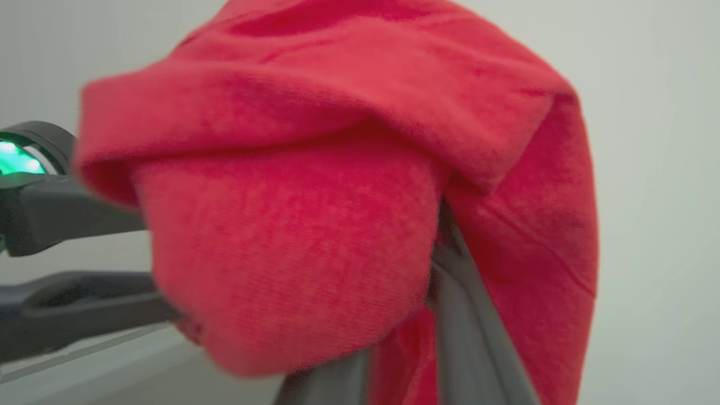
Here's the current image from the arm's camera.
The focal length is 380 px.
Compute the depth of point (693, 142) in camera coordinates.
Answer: 41.1cm
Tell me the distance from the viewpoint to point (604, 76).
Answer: 45.9cm
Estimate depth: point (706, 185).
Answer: 40.9cm
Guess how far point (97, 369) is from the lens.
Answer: 68.2cm
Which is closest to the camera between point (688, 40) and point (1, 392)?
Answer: point (688, 40)
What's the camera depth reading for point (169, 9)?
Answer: 54.1cm
